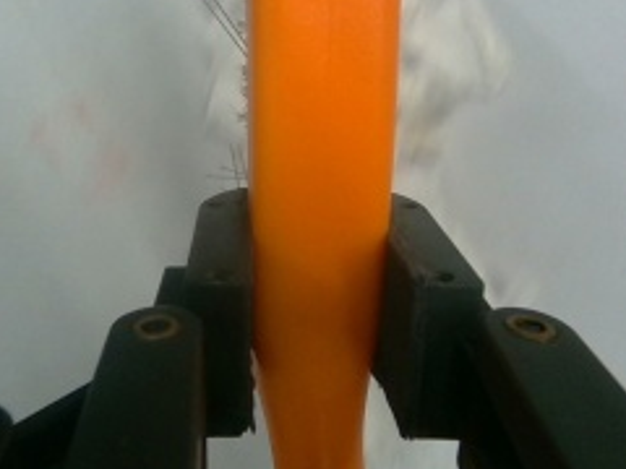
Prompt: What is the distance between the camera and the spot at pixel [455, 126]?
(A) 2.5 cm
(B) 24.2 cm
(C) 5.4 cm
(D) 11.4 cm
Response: (B)

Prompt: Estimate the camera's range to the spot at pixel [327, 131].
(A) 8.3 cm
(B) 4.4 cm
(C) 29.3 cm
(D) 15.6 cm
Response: (A)

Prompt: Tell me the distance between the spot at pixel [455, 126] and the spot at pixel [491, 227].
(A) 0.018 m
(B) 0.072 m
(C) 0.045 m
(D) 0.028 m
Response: (C)

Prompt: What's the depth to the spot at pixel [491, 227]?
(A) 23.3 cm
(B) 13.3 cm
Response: (A)

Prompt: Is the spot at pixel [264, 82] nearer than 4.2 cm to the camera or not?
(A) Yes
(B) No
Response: (B)

